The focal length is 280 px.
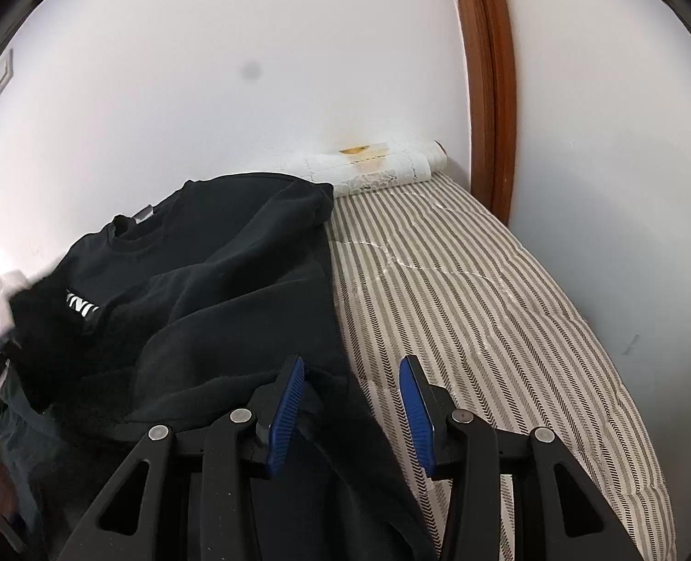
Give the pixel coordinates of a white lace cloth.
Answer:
(378, 174)

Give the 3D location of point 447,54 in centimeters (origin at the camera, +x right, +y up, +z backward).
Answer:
(12.9, 29.3, -26.7)

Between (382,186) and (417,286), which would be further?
(382,186)

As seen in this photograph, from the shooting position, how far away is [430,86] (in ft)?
0.977

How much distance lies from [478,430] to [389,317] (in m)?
0.132

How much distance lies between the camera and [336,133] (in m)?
0.331

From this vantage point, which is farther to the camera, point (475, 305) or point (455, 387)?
point (475, 305)

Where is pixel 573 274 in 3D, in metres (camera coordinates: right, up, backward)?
(0.280, 0.010, -0.269)

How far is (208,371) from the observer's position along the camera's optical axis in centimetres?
16.1

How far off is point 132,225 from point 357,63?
36.8 cm

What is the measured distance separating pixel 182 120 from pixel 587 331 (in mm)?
471

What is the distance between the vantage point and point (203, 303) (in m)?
0.200

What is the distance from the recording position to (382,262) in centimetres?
24.1

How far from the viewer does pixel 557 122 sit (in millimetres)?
215

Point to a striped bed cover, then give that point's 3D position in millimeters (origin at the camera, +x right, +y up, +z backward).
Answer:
(484,322), at (95, -28, -179)

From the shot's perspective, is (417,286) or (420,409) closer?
(420,409)

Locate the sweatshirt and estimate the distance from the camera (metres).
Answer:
(208, 276), 0.212 metres

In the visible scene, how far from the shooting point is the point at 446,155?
334 mm

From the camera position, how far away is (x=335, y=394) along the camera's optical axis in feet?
0.476

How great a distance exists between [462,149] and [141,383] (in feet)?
1.511
